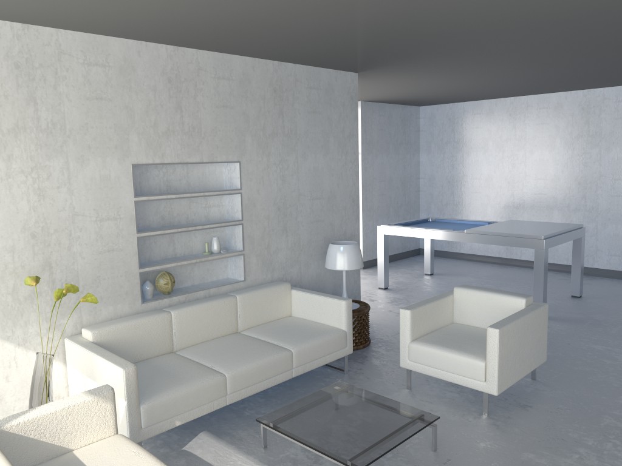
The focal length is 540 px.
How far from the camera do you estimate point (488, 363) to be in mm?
3416

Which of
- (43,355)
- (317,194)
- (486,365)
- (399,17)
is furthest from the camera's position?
(317,194)

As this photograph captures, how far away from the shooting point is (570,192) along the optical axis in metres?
7.43

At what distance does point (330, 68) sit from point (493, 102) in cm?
401

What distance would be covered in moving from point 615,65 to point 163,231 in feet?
14.8

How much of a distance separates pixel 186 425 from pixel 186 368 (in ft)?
1.25

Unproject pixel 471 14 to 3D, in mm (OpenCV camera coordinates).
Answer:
(951, -1297, 3200)

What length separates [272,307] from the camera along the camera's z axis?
4.38 meters

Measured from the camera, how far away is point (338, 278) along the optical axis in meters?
5.30

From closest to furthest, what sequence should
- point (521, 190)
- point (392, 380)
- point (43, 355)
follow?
point (43, 355) → point (392, 380) → point (521, 190)

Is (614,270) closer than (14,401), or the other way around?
(14,401)

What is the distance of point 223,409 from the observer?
367 centimetres

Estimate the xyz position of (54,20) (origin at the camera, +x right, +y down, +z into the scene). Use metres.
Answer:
(-1.48, -1.22, 3.10)

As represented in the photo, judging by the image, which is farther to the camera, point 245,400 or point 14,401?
point 245,400

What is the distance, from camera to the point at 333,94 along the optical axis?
5.05 m

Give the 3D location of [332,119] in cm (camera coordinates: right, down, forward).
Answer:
(20, -107, 507)

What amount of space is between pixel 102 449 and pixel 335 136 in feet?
11.4

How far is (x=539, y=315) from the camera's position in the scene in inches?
149

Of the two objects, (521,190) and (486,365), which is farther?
(521,190)

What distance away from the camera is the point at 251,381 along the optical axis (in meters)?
3.48

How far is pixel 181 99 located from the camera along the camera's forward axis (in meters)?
3.91

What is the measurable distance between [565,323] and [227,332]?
11.1 feet

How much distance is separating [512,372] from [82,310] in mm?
2851
